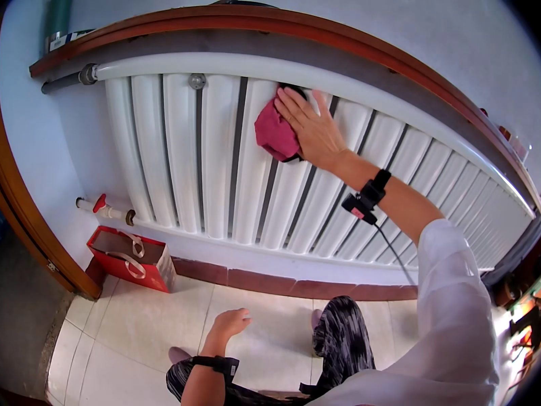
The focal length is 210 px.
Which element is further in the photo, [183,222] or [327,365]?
[183,222]

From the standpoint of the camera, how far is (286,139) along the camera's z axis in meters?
0.34

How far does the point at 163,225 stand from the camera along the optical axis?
60.8 cm

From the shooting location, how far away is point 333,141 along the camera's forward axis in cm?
33.5

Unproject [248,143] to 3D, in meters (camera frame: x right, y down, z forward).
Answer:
(-0.044, -0.121, 0.407)

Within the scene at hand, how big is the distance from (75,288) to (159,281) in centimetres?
52.5

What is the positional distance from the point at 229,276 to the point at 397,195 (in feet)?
2.60

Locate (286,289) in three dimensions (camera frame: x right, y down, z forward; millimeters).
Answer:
(79, 402, 907)

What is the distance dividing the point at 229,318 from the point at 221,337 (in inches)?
2.34

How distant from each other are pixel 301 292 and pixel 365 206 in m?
0.73

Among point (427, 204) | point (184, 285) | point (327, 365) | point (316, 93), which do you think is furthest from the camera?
point (184, 285)

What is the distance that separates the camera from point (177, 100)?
345 mm

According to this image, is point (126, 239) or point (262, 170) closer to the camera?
point (262, 170)

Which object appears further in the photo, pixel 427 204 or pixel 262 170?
pixel 262 170

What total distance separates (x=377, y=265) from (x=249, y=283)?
0.55 meters

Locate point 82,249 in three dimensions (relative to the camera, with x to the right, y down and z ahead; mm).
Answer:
(-801, 201, 604)

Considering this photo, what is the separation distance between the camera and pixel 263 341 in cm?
76.4

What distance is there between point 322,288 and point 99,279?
3.640 feet

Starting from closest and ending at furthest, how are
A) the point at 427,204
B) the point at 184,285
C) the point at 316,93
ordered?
the point at 427,204 → the point at 316,93 → the point at 184,285

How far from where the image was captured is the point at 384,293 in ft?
3.12

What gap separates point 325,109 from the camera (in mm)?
322

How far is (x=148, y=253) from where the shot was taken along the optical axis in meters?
0.72

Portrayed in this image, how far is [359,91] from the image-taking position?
326 millimetres
